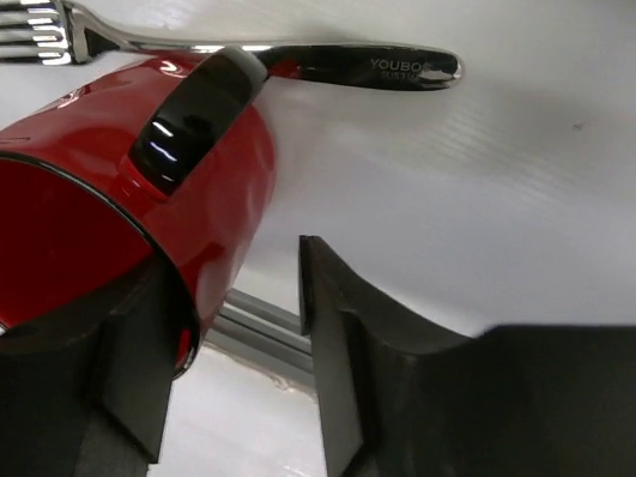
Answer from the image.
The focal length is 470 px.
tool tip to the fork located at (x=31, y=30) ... 13.1 centimetres
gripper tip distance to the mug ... 5.3 centimetres
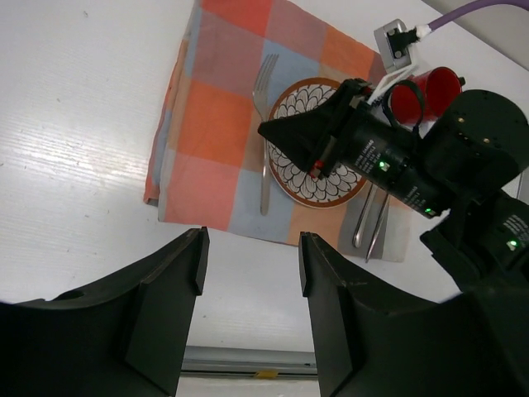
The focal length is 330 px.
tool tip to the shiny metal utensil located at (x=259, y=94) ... 39.0 centimetres
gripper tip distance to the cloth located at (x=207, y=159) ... 33.9 centimetres
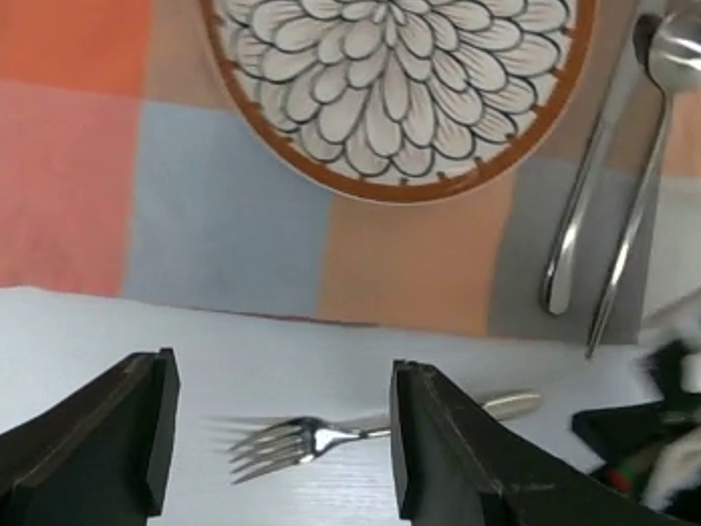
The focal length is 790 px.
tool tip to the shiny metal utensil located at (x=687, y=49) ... 40.5 centimetres
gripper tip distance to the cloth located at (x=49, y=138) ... 26.6 centimetres
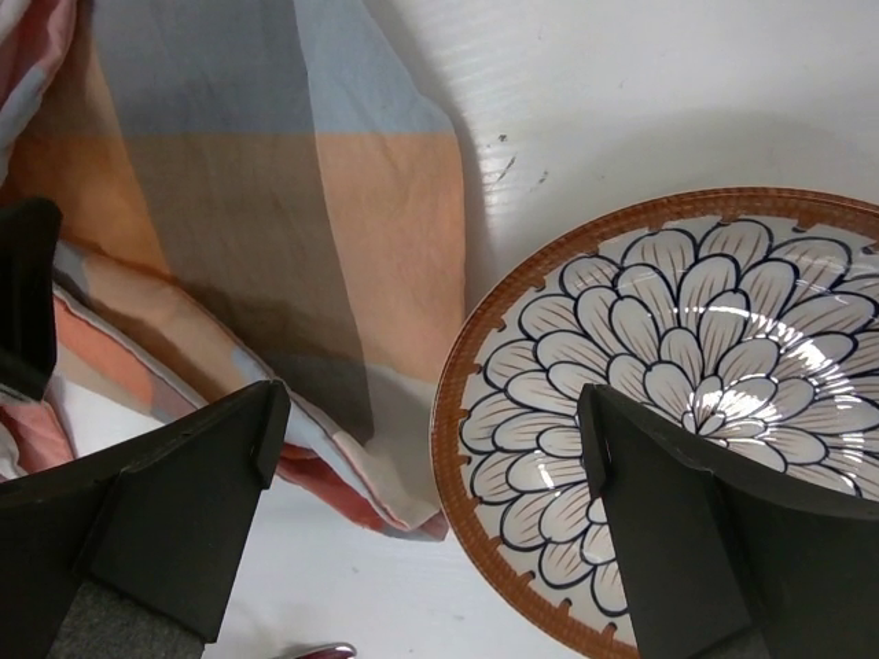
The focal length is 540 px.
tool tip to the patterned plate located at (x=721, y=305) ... 12.2 centimetres
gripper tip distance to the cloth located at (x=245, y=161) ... 14.6 centimetres
